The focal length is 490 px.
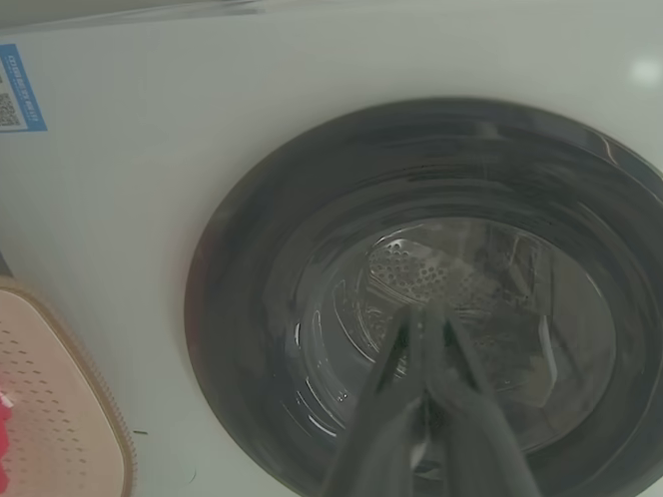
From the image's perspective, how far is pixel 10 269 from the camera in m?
0.552

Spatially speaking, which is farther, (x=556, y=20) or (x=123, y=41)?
(x=123, y=41)

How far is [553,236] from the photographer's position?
358 mm

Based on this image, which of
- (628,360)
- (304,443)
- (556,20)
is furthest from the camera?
(304,443)

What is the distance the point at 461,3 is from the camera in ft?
1.050

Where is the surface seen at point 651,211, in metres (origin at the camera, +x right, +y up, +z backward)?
(0.225, 0.028, -0.312)

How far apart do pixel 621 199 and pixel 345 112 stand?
208 millimetres

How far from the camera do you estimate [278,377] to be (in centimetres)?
46.8

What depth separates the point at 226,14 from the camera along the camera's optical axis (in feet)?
1.202

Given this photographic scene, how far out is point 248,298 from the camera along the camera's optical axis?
1.423 feet

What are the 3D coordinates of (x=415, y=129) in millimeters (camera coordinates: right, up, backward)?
(58, 81, -337)

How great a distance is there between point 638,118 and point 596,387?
0.812ft

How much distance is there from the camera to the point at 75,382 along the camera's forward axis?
0.487 m

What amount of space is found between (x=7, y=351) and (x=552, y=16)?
20.38 inches

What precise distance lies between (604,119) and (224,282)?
322 millimetres

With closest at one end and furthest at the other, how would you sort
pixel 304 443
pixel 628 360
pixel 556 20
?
pixel 556 20 → pixel 628 360 → pixel 304 443

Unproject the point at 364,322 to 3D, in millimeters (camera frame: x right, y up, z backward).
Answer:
(34, -74, -486)

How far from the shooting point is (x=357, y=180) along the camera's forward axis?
36.6 centimetres

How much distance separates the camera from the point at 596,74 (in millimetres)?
310

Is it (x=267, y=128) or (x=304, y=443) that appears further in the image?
(x=304, y=443)

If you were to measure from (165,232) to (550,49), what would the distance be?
0.347 meters

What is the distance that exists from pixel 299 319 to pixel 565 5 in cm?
32.4

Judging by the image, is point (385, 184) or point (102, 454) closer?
point (385, 184)
